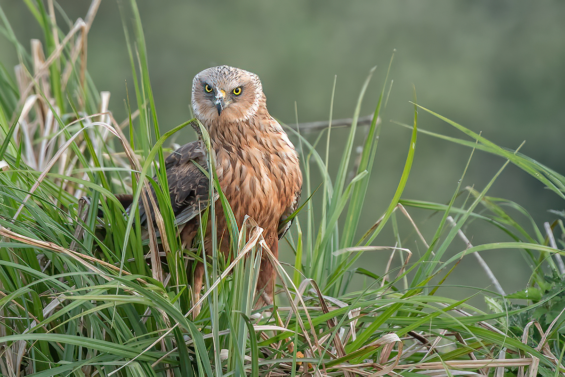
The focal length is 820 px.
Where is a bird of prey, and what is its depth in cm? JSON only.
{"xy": [238, 167], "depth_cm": 128.1}
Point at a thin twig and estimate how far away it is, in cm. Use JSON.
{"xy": [334, 124], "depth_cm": 146.3}
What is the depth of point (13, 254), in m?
1.006
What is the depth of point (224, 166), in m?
1.275
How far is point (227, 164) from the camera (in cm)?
127.6
